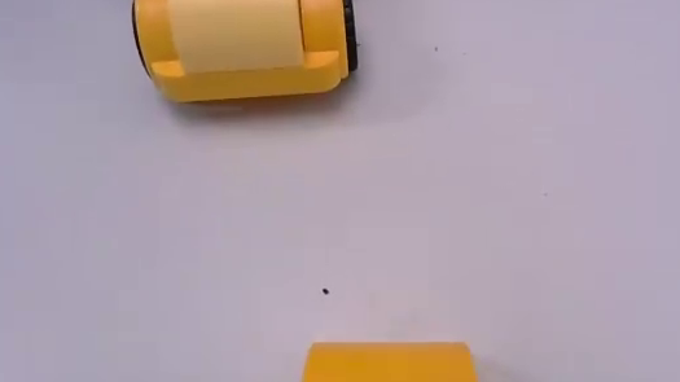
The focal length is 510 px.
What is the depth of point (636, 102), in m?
0.161
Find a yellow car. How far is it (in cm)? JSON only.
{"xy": [241, 13], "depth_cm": 13.4}
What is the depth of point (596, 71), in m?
0.168
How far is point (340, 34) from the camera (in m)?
0.144
